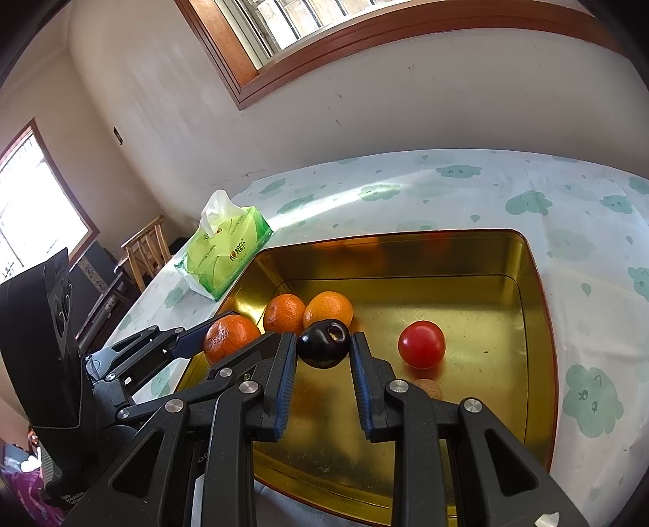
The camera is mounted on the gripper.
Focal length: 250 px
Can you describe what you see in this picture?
Your black gripper is holding a shiny, dark, round fruit above a gold tray with small orange citrus fruits and a red tomato, on a table with a cloud-patterned cover beside a pack of tissues.
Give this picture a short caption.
Gripper holding dark fruit over golden tray
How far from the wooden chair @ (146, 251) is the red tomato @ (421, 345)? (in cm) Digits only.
137.5
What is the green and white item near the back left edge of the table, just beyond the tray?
A pack of tissues
